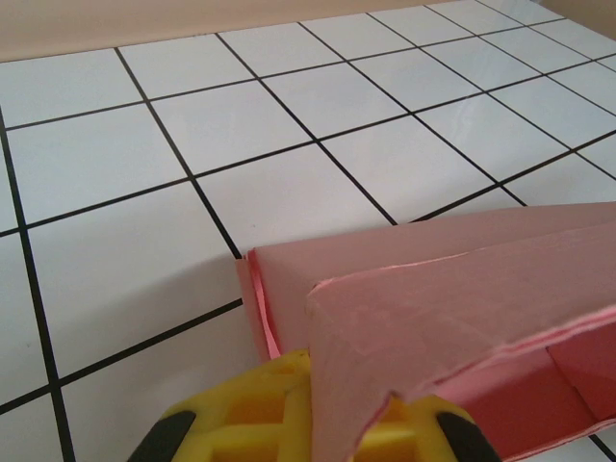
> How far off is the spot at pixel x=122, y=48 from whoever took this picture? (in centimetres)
about 35 cm
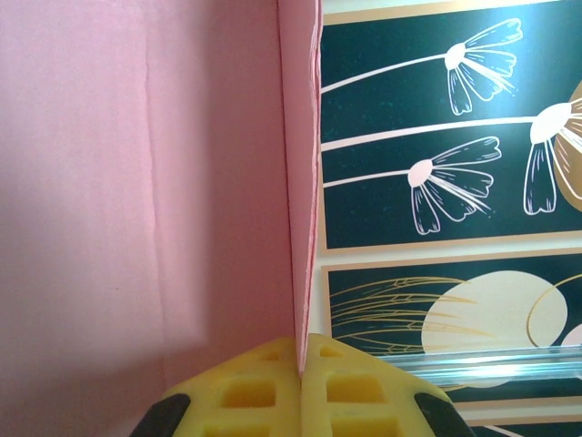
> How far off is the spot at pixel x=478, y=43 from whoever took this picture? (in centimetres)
about 42 cm
